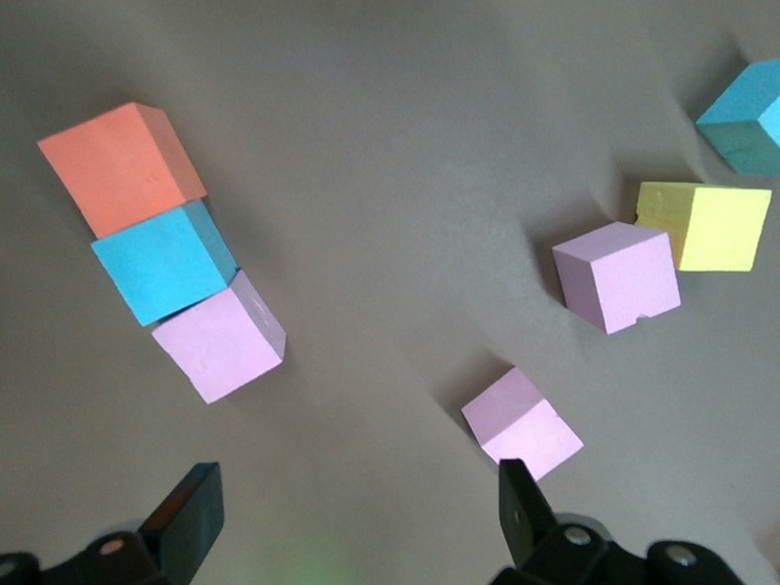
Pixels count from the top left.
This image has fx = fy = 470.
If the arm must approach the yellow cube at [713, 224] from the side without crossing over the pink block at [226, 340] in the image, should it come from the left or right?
Right.

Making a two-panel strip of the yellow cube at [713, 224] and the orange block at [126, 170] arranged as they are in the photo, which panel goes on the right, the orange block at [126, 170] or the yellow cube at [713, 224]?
The yellow cube.

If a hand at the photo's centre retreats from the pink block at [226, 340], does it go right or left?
Right.

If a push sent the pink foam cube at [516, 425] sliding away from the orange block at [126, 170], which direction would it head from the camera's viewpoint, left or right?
Right.

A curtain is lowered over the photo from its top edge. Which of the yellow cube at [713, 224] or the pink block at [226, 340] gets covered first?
The yellow cube.

